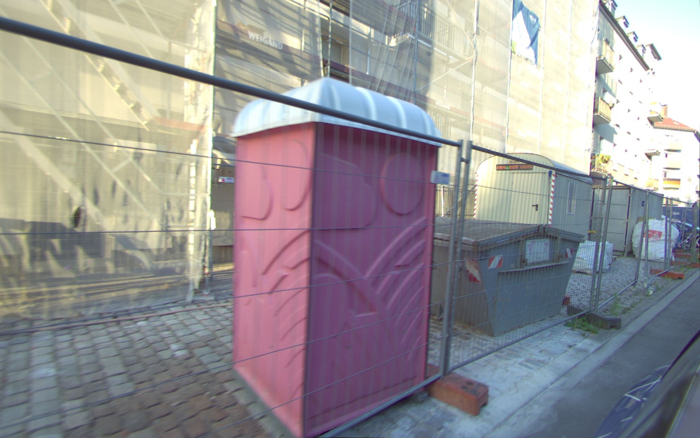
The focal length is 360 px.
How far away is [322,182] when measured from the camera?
209 centimetres

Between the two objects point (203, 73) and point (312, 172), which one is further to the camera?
point (312, 172)

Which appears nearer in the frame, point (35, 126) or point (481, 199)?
point (35, 126)

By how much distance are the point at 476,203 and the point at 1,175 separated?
1059 centimetres

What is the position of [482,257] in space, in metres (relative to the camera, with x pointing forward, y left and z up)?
(4.03, -1.52, -0.46)

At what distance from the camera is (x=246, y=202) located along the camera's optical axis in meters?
2.89

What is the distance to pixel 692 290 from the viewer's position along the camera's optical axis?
7.42 metres

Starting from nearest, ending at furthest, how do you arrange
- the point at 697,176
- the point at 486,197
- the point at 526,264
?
the point at 526,264 → the point at 486,197 → the point at 697,176

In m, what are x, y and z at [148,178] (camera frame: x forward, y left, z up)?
(4.82, 2.62, 0.47)

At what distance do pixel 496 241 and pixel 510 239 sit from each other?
0.43 meters

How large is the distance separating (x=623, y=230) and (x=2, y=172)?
58.1 ft

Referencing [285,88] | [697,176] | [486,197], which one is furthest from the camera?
[697,176]

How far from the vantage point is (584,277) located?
8.21 metres

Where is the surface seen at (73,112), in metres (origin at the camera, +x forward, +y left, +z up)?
(6.35, 4.77, 1.73)

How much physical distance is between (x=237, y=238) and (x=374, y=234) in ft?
3.98

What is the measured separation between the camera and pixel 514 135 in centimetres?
1474

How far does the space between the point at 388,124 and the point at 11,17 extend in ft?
6.06

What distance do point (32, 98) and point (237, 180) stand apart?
5523 mm

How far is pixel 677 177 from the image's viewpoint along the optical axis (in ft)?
187

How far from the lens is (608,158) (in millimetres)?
24919

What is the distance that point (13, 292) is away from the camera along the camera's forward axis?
441 centimetres

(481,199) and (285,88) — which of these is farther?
(481,199)

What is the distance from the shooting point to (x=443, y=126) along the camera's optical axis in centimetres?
273
